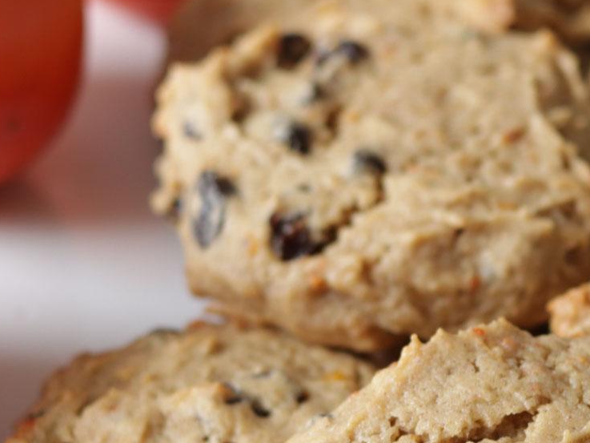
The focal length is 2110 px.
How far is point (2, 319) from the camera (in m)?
0.308
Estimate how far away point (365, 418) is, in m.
0.246
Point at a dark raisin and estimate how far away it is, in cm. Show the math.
Pixel: (210, 207)
Endpoints: (202, 249), (217, 173)
Apparent size = √((217 - 202)² + (249 - 173)²) = 77 px
Physical size ≈ 1.0 cm
Distance from the camera = focal length × physical size / apparent size = 2110 × 1.0 / 77 = 27.4 cm
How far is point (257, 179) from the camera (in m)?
0.287
